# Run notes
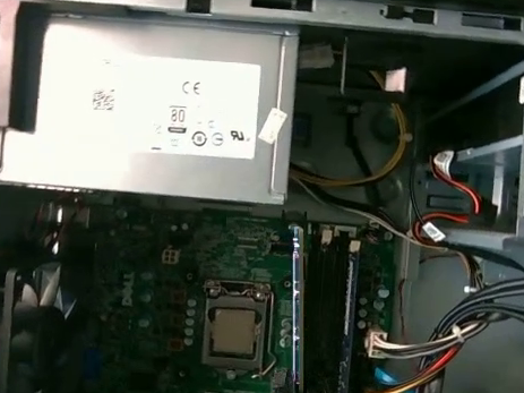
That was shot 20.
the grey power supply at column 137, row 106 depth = 20.3 cm
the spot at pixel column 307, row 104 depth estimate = 35.6 cm
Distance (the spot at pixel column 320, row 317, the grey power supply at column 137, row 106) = 20.9 cm
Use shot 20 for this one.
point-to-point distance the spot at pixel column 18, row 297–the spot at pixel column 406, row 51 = 21.8 cm
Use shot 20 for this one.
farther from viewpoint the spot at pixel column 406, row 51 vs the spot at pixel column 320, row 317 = the spot at pixel column 320, row 317
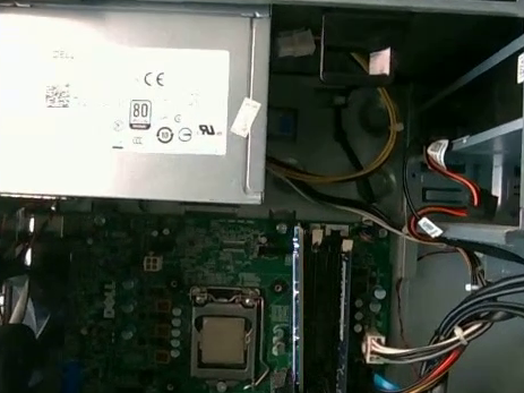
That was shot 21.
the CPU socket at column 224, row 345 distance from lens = 31.4 cm
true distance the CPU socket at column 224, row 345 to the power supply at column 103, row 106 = 19.6 cm
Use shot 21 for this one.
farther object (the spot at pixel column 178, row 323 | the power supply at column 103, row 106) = the spot at pixel column 178, row 323
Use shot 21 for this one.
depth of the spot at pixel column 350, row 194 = 33.0 cm
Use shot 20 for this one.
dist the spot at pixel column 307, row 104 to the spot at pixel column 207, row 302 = 17.1 cm
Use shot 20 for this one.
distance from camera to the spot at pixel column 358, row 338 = 32.9 cm
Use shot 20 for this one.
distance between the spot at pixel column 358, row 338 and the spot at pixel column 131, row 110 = 23.1 cm
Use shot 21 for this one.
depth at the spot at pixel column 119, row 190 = 18.3 cm
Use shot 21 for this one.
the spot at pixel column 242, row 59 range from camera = 18.4 cm
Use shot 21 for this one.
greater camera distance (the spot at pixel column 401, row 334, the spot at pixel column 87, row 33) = the spot at pixel column 401, row 334
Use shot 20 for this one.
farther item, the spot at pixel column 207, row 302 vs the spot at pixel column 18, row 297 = the spot at pixel column 207, row 302
